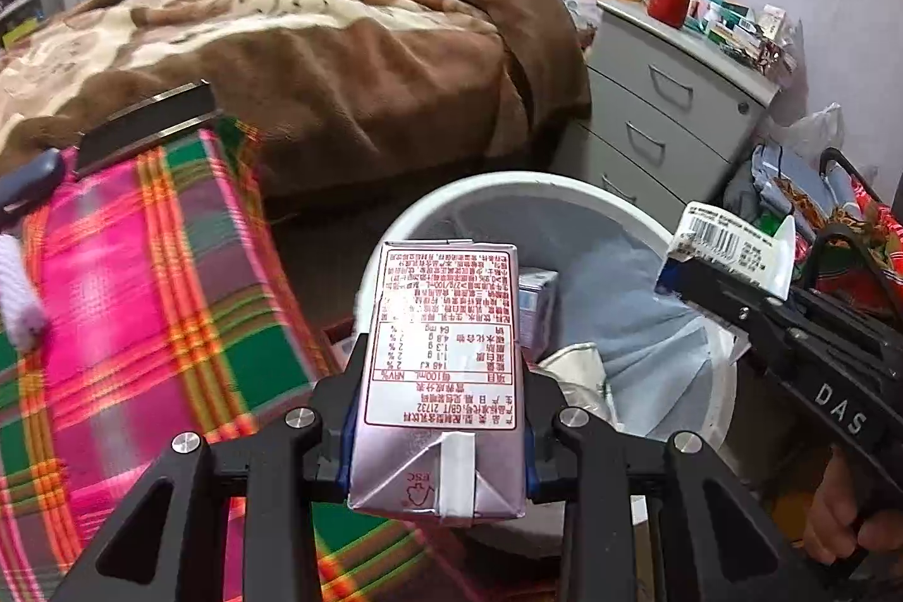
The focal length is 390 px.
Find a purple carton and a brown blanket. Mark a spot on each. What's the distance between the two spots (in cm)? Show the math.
Purple carton: at (438, 448), depth ≈ 7.4 cm
Brown blanket: at (379, 57), depth ≈ 56.2 cm
Offset across the image ≈ 35.1 cm
Depth offset = 56.2 - 7.4 = 48.8 cm
Straight-line distance = √(offset across the image² + depth offset²) = √(35.1² + 48.8²) = 60.1 cm
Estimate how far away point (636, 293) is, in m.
0.28
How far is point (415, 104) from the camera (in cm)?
59.0
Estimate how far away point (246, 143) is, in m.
0.37
